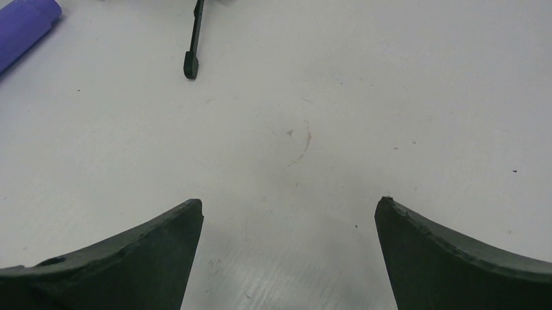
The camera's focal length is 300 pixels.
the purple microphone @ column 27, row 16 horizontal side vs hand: left
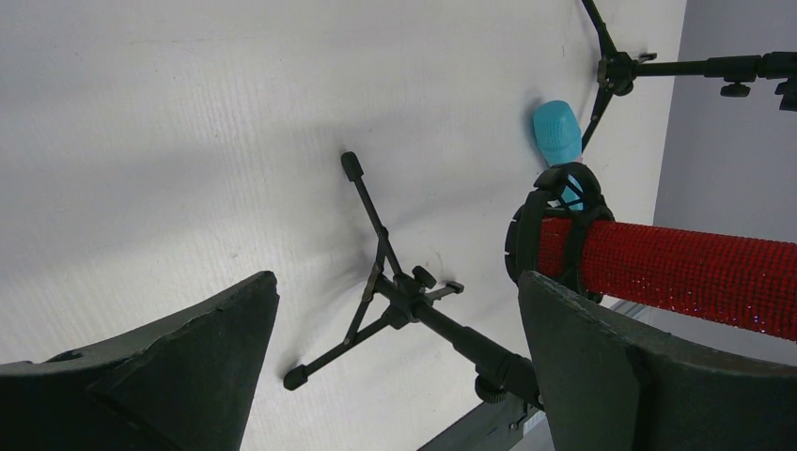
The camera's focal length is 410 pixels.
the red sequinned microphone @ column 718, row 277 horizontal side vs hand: right
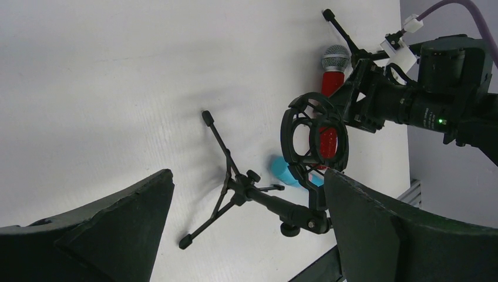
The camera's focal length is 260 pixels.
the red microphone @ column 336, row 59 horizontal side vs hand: right
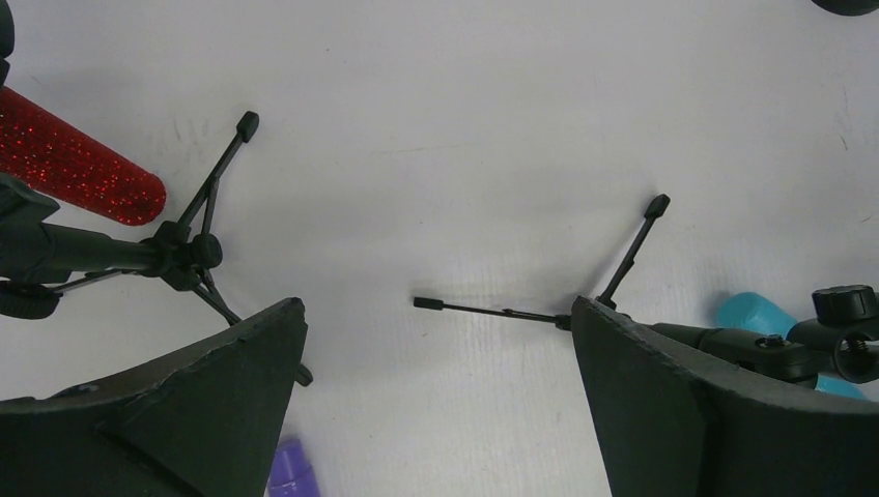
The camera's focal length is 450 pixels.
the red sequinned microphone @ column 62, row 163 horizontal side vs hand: left
